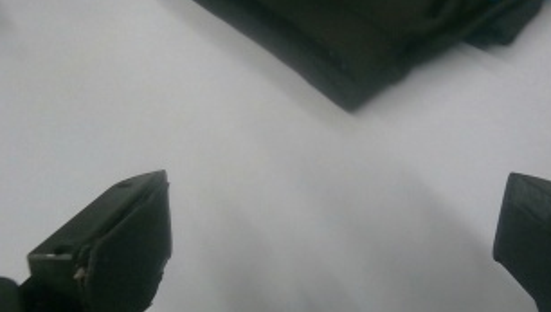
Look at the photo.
- Depth reading at point (58, 110) in mm?
- 201 millimeters
- how far is point (173, 127) from point (58, 110) in real life
(Unit: mm)
- 61 millimeters
- I want to know how far point (280, 184) is from the camera. (Unit: mm)
- 169 millimeters
- So which is further, point (146, 184) or point (35, 76)?
- point (35, 76)
- Distance of point (168, 291) from the lens in mm?
- 146 millimeters
- Say the depth of point (503, 65). (Unit: mm)
- 198 millimeters
